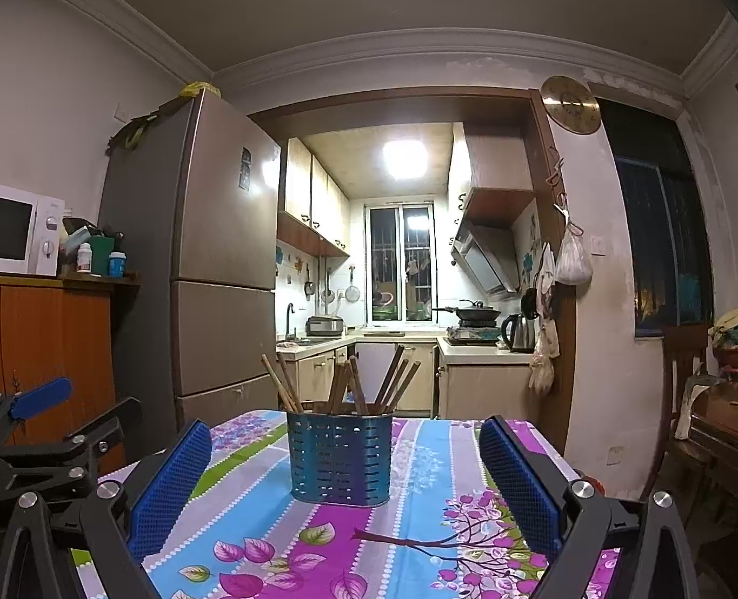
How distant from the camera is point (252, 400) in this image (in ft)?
3.891

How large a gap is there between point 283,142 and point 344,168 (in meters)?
0.945

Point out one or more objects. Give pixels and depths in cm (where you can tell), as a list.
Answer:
- orange cabinet (48, 343)
- ceiling light (403, 157): 270.9 cm
- tall fridge (215, 256): 102.3 cm
- dark window (664, 246)
- round clock (571, 105): 128.3 cm

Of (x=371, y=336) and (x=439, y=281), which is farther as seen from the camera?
(x=439, y=281)

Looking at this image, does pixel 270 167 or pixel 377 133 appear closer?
pixel 270 167

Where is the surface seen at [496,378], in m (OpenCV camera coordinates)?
(0.653, 0.391, 1.581)

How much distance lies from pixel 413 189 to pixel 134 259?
3038 mm

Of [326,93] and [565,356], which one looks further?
[326,93]

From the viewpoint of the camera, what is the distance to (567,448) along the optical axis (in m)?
1.229

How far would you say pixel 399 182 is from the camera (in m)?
3.304

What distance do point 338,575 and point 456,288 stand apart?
11.206 feet

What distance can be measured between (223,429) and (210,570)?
515 millimetres

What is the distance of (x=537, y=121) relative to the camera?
1.349m

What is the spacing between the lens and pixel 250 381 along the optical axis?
1184 mm

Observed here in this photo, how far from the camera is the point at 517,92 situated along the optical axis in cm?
135.8

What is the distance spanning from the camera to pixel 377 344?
10.471 feet

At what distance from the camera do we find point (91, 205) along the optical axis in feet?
3.316

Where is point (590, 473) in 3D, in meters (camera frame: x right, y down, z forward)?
(1.108, 0.813, 1.193)
